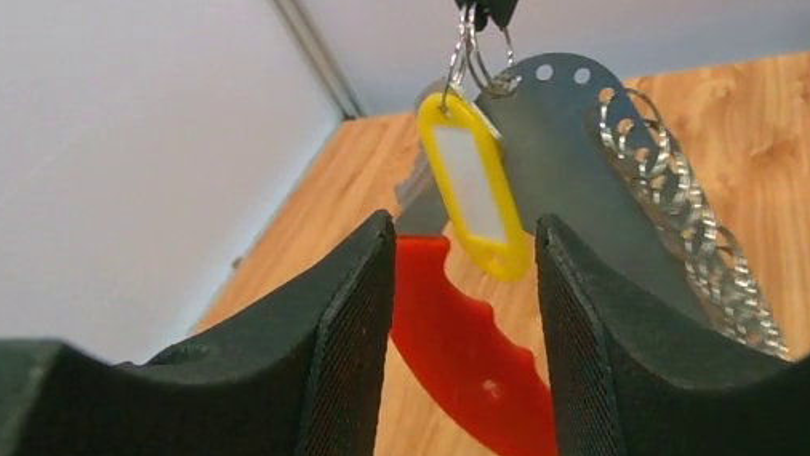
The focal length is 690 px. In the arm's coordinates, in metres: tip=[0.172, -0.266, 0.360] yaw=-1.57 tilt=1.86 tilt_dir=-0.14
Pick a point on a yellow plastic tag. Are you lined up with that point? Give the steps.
Yellow plastic tag: pixel (474, 186)
Where the gripper would land if lowered vertically: below the picture
Offset right in the picture ≈ 0.001 m
Offset up in the picture ≈ 0.017 m
Picture right, in the arm's axes = (cos(yaw), sin(yaw)) = (cos(-1.57), sin(-1.57)) = (0.001, -1.000)
Picture up, in the arm's axes = (-sin(yaw), cos(yaw)) = (1.000, 0.001)
Move = offset right × picture right + offset up × picture up = 0.001 × (0.001, -1.000) + 0.017 × (1.000, 0.001) = (0.017, -0.001) m
New position = tip + move = (0.172, -0.266) + (0.017, -0.001) = (0.189, -0.267) m
Length of the move = √(0.017² + (-0.001)²) = 0.017 m
Lined up (within 0.02 m)? 0.017 < 0.02, so yes
